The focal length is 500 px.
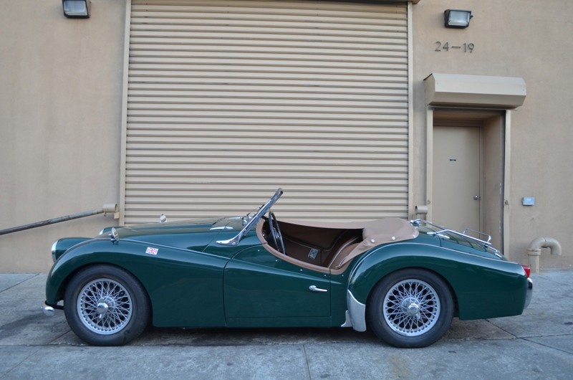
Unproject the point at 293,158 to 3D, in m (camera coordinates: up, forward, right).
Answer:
(0.49, 7.63, 0.10)

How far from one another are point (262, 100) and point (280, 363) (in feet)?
15.4

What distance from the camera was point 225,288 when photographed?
13.5 feet

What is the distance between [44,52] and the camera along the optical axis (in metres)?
7.50

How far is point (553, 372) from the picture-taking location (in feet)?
12.0

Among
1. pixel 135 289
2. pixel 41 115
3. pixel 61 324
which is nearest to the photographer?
pixel 135 289

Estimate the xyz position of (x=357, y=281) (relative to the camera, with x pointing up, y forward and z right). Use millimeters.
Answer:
(-750, 4086, 580)

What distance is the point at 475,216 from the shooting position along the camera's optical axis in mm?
8336

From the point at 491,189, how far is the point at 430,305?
457 cm

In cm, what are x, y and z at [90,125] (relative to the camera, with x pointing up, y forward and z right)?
(97, 749, -295)

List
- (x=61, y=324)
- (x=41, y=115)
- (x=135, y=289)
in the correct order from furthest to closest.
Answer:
(x=41, y=115) > (x=61, y=324) > (x=135, y=289)

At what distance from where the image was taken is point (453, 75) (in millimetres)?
7555

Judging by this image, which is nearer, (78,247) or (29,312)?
(78,247)

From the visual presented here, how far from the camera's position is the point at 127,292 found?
411 centimetres

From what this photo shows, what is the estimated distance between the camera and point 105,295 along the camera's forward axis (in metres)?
4.11

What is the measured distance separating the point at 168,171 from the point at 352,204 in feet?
9.30

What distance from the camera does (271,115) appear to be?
7.62 metres

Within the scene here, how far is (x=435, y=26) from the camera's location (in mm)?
7945

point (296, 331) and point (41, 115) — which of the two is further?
point (41, 115)

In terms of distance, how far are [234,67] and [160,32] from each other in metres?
1.25

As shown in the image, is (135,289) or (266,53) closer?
(135,289)

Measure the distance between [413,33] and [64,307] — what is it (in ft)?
21.0

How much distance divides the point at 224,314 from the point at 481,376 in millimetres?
2020
